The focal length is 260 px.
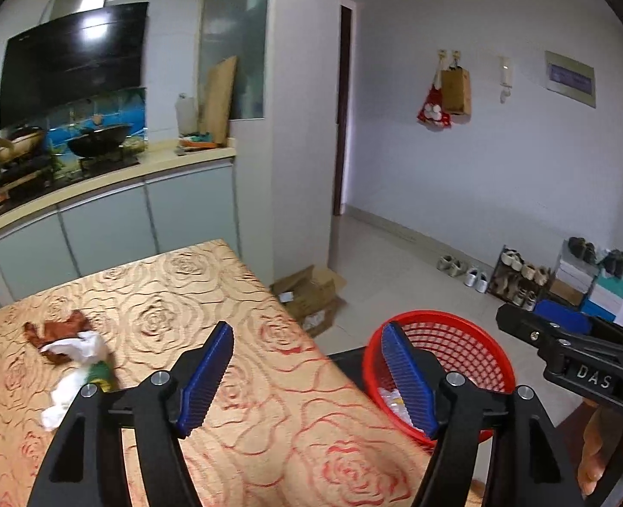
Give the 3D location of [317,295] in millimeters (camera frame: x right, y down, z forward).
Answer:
(24, 173, 1081)

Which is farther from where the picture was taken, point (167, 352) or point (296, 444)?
point (167, 352)

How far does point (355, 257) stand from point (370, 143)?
1.027 m

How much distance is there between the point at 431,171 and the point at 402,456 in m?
1.966

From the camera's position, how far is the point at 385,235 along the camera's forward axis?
84.18 inches

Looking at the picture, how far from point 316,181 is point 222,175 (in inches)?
15.24

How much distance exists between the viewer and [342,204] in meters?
2.517

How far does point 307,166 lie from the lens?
0.958 m

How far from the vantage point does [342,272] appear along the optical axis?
5.387 feet

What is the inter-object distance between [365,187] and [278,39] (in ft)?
5.754

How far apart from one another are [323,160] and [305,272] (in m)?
0.486

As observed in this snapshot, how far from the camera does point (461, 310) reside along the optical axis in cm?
133.8

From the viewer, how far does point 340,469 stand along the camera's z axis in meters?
0.160

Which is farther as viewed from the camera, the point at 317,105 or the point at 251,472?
the point at 317,105

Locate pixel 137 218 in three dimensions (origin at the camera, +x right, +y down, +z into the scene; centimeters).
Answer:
(-65.1, -13.5, 83.0)

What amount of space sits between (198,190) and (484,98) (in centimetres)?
180.2

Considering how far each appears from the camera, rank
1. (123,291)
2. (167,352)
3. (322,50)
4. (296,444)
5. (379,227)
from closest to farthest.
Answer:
(296,444), (167,352), (123,291), (322,50), (379,227)

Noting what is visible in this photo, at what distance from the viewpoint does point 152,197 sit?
0.847m

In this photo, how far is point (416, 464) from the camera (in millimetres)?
158

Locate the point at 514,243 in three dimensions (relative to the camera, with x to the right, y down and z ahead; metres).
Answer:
(1.394, -0.079, 1.423)

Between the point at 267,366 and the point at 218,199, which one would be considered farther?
the point at 218,199

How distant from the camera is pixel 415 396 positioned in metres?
0.075

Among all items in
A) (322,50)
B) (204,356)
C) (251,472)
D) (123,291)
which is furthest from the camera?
(322,50)
